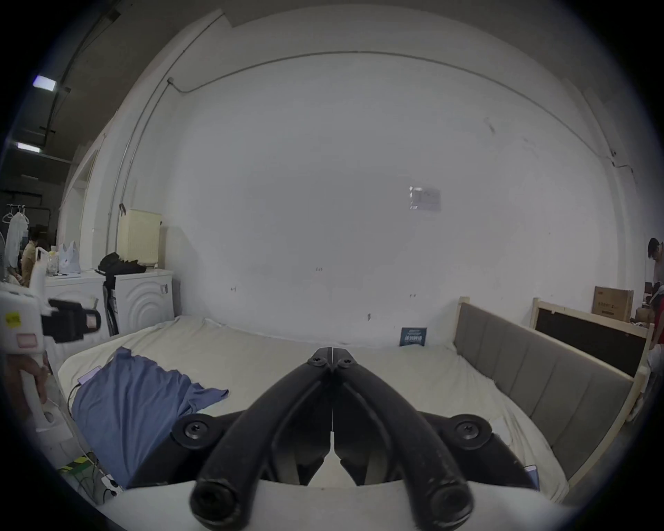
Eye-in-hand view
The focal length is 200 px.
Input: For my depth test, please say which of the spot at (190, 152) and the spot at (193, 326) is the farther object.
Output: The spot at (190, 152).
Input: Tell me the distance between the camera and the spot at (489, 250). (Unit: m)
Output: 1.10 m.
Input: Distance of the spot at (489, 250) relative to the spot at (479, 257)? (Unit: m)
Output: 0.11 m.
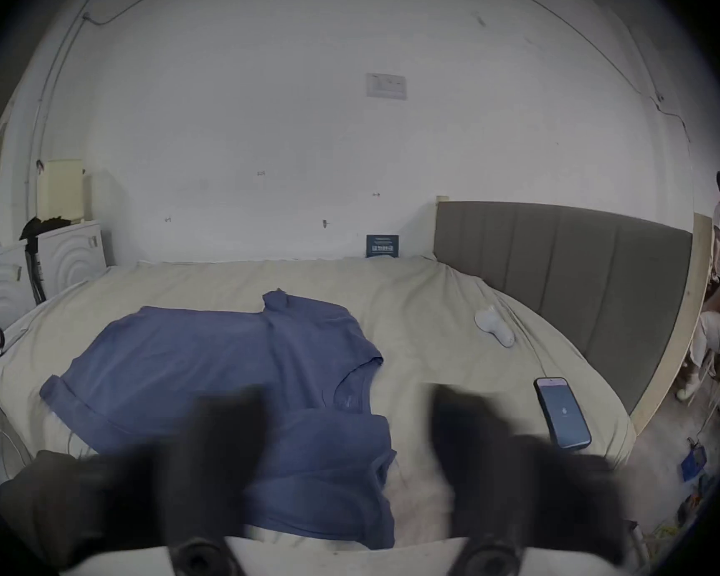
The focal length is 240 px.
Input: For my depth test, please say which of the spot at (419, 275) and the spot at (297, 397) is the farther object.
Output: The spot at (419, 275).
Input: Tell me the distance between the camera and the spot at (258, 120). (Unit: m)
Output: 0.99 m.
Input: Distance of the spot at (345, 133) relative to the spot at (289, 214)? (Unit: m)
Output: 0.53 m.
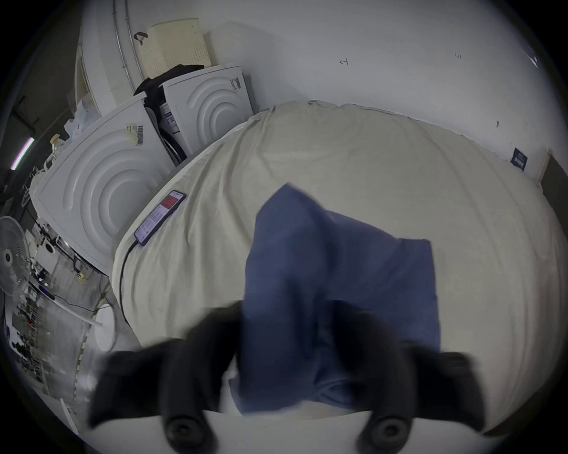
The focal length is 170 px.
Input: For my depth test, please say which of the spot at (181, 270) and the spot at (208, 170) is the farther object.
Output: The spot at (208, 170).
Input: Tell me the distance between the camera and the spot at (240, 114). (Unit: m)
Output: 0.87 m.
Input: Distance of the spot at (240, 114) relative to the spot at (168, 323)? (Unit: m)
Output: 1.09 m.
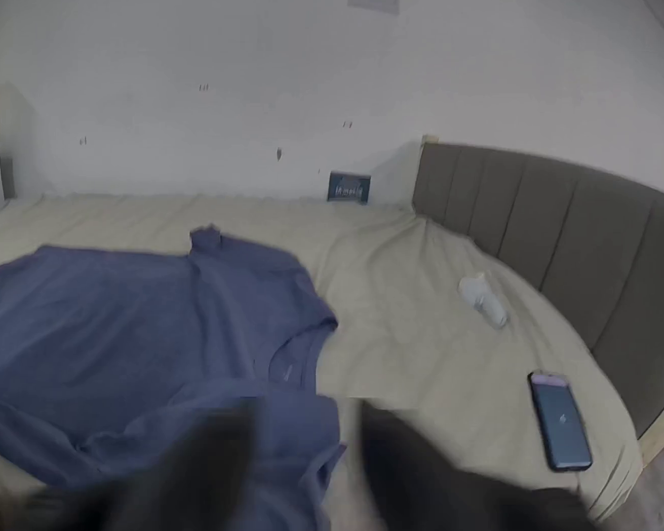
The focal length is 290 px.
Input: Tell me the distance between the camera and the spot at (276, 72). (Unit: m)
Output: 1.00 m.
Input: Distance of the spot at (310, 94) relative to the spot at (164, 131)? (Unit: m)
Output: 0.64 m.
